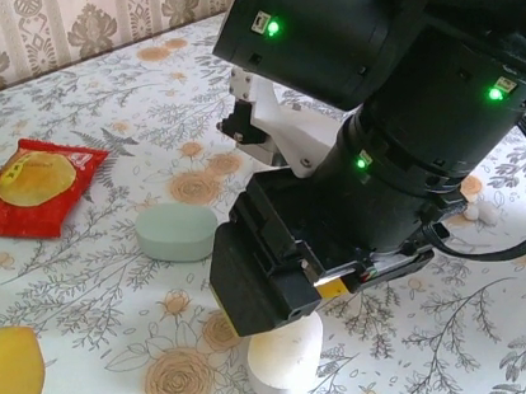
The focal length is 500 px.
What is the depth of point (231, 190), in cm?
42.4
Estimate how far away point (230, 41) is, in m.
0.17
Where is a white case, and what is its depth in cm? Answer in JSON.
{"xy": [285, 356], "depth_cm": 27.4}
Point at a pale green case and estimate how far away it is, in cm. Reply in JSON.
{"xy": [175, 234], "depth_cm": 34.8}
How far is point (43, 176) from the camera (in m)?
0.40
